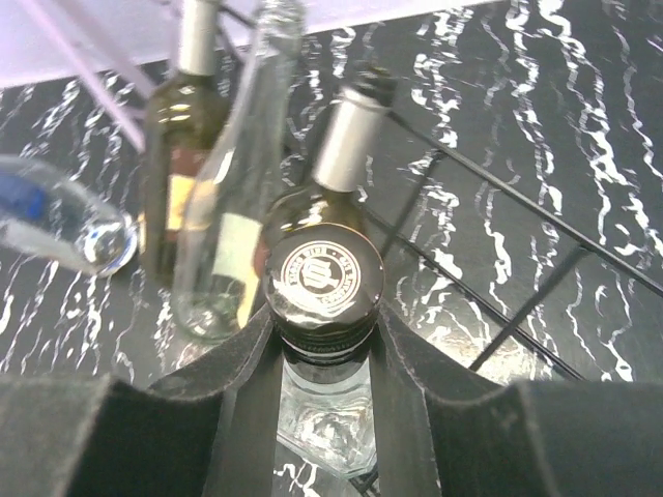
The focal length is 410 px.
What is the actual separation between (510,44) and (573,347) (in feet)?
1.163

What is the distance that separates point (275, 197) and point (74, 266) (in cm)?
31.4

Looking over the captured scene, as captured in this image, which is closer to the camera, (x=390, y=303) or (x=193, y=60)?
(x=193, y=60)

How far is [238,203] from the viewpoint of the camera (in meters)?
0.313

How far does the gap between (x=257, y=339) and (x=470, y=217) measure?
359 mm

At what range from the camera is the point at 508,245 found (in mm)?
395

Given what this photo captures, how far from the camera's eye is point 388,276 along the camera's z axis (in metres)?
0.415

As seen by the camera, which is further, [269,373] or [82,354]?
[82,354]

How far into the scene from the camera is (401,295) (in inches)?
15.94

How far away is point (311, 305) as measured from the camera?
0.098 m

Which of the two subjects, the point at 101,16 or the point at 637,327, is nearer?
the point at 637,327

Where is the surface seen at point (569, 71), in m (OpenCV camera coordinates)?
(0.264, -0.201, 0.446)

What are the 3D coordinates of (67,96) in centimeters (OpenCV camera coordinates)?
(-42.8, -25.3, 65.0)

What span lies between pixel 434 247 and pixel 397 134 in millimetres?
149

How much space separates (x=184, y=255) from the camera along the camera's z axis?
1.287 ft

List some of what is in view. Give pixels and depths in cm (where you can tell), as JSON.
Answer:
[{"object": "wine rack", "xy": [539, 295]}, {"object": "black cap", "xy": [323, 274], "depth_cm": 10.1}, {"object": "clear bottle", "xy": [327, 409]}]

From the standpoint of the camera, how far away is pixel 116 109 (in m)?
0.396

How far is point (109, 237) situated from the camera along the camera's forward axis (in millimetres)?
516
